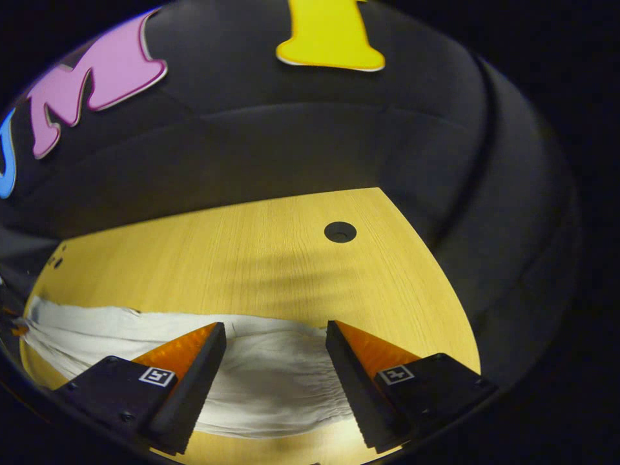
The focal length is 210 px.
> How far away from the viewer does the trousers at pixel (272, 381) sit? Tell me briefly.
Maybe 15.9 centimeters.
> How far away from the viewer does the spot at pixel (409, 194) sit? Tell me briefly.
Maybe 50.2 centimeters.
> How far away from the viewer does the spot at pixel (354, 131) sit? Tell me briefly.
Maybe 36.7 centimeters.
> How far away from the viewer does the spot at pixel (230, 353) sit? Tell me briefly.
Maybe 18.2 centimeters.
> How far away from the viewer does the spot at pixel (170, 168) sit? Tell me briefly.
Maybe 30.9 centimeters.
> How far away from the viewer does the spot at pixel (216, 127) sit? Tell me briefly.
Maybe 28.1 centimeters.
